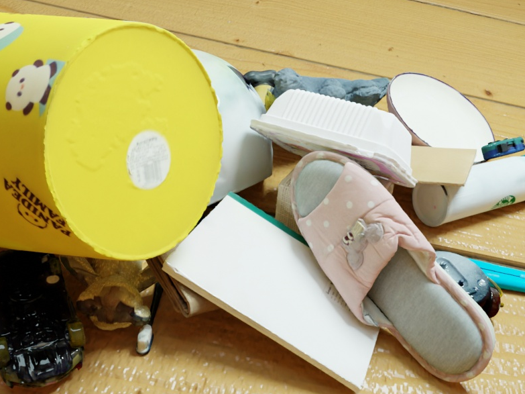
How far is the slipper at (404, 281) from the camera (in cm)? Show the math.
Edges: (298, 161), (471, 378)
True size across the line of sight ≈ 27.1 cm
Size in the image = √((471 − 298)² + (378 − 161)²) = 278 px
Focal length ≈ 620 px
Distance from the camera = focal length × true size / size in the image = 620 × 27.1 / 278 = 60.4 cm
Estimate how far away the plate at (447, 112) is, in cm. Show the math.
Edges: (387, 99), (494, 135)
True size across the line of sight ≈ 17.3 cm
Size in the image = √((494 − 387)² + (135 − 99)²) = 113 px
Distance from the camera = focal length × true size / size in the image = 620 × 17.3 / 113 = 94.9 cm
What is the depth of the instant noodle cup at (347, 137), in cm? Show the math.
Edges: (251, 121), (412, 169)
True size across the line of sight ≈ 18.8 cm
Size in the image = √((412 − 251)² + (169 − 121)²) = 168 px
Distance from the camera = focal length × true size / size in the image = 620 × 18.8 / 168 = 69.4 cm
